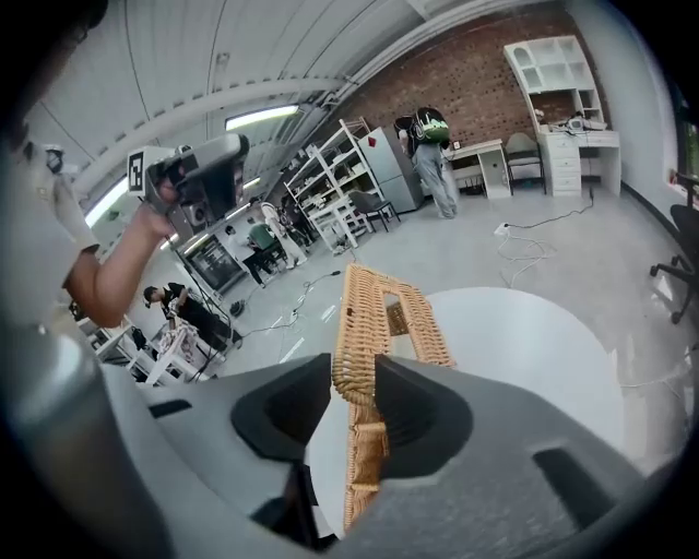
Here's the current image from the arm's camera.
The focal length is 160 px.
Between point x=308, y=141 and point x=394, y=203, the greater distance from the camera belongs to point x=308, y=141.
Going straight from point x=330, y=281 to point x=350, y=237 covers 3 feet.
The 3D distance between point x=389, y=157 and point x=308, y=141 comes to 9 feet.
Measured from the camera, point x=330, y=281 is 7 feet away.
The range from the camera to point x=389, y=157 is 8 feet.
The distance between the camera and point x=285, y=245 comes out to 11 feet.
